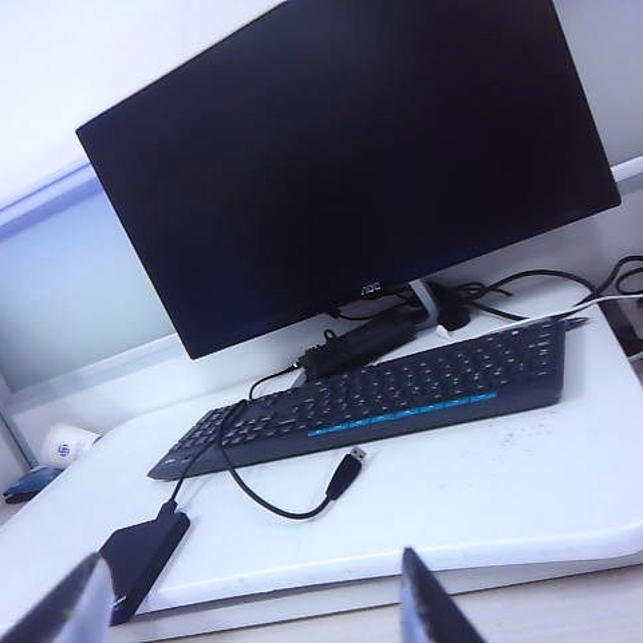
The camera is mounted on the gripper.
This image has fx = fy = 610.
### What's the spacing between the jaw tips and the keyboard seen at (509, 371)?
I estimate 0.447 metres.

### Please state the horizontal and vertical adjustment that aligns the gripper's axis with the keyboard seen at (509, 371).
Shift 0.163 metres right and 0.221 metres down.

